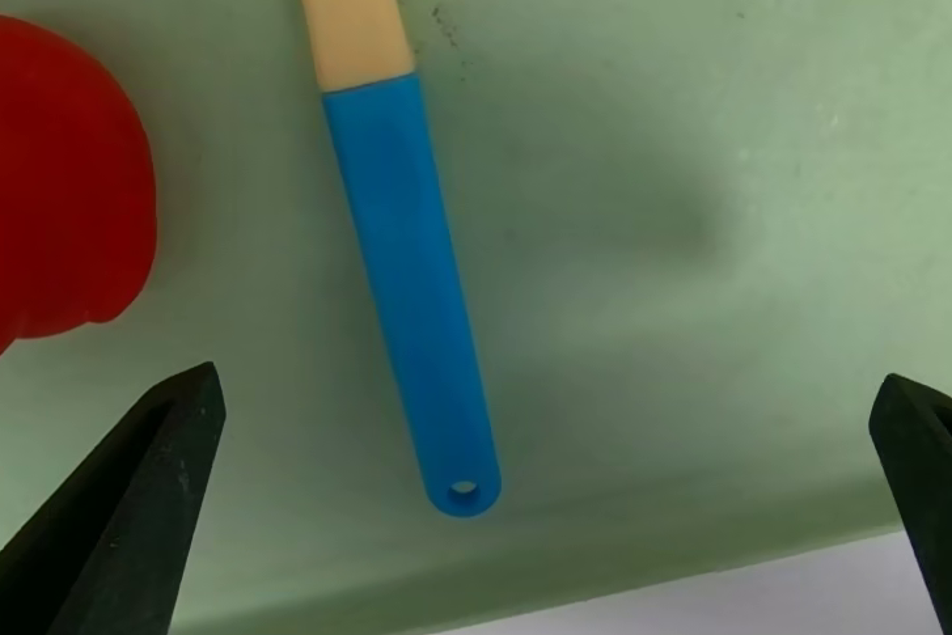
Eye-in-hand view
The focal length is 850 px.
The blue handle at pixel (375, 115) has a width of 14 millimeters.
